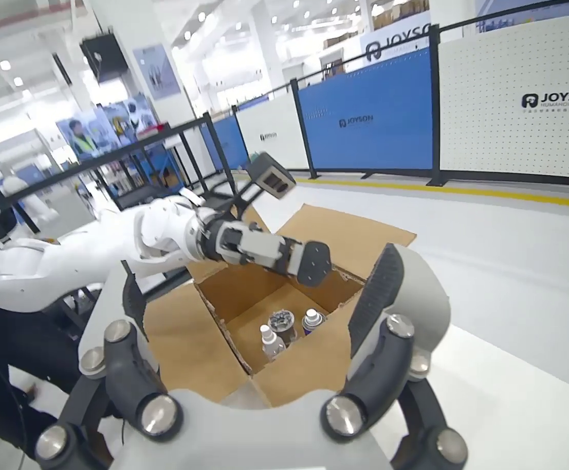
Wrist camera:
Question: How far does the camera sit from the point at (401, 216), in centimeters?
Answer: 199.0 centimeters

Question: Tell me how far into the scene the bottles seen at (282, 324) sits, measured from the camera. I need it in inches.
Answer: 19.8 inches

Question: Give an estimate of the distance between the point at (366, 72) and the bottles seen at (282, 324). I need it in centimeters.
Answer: 249.5 centimeters

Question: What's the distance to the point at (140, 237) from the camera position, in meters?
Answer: 0.349 meters

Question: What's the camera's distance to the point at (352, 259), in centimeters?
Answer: 44.4 centimeters

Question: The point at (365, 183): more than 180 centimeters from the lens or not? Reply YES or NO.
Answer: YES

